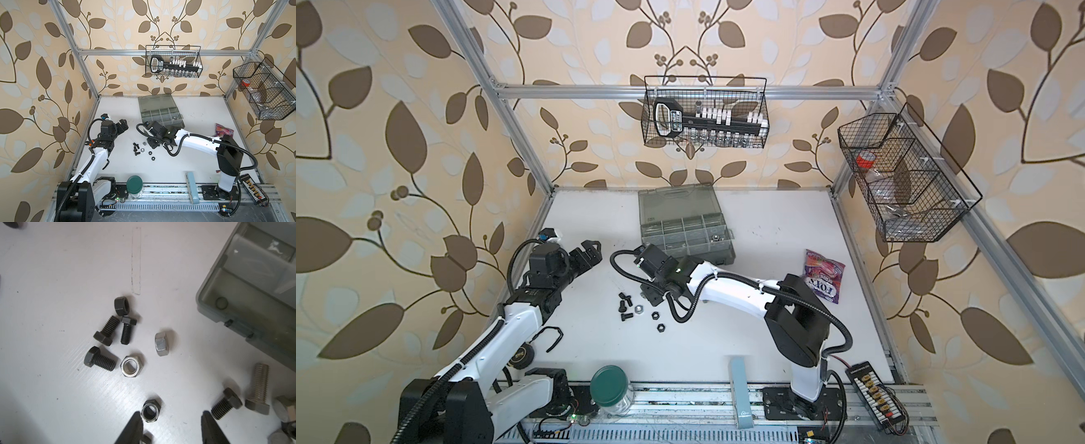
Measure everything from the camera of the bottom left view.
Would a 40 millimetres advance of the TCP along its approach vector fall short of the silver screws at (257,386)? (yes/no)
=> yes
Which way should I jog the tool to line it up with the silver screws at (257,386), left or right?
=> right
